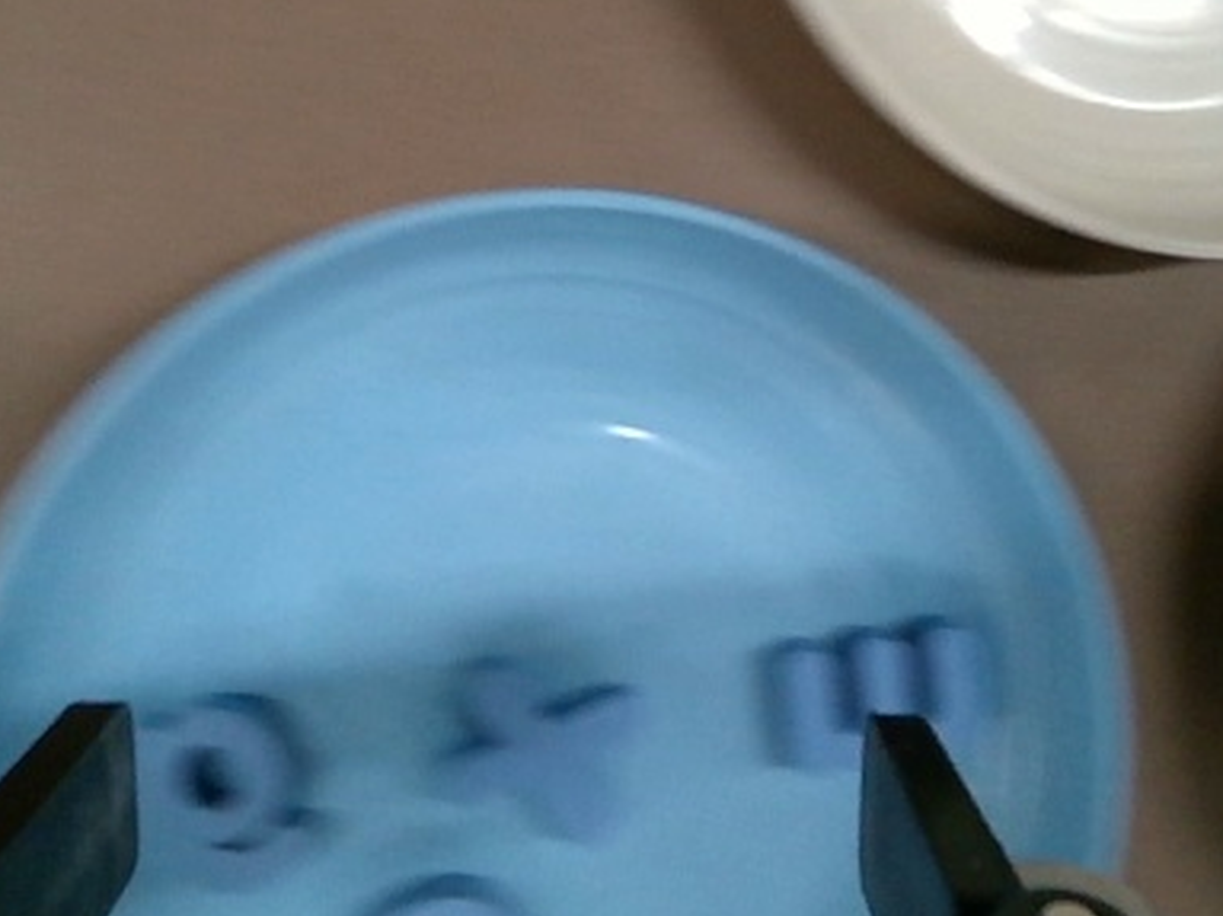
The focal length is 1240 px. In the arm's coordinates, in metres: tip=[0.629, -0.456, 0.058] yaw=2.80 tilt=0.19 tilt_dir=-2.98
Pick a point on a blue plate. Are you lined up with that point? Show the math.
Blue plate: pixel (499, 547)
Going straight down, the gripper lands at: (468, 655)
Offset right in the picture ≈ 0.006 m
Offset up in the picture ≈ 0.019 m
Picture right, in the arm's axes = (cos(yaw), sin(yaw)) = (cos(2.80), sin(2.80)) = (-0.942, 0.335)
Picture up, in the arm's axes = (-sin(yaw), cos(yaw)) = (-0.335, -0.942)
Move = offset right · picture right + offset up · picture up = 0.006 · (-0.942, 0.335) + 0.019 · (-0.335, -0.942) = (-0.012, -0.016) m
New position = tip + move = (0.629, -0.456) + (-0.012, -0.016) = (0.617, -0.472) m
Length of the move = √((-0.012)² + (-0.016)²) = 0.02000 m
Lined up (within 0.02 m)? 0.02000 ≥ 0.02, so no
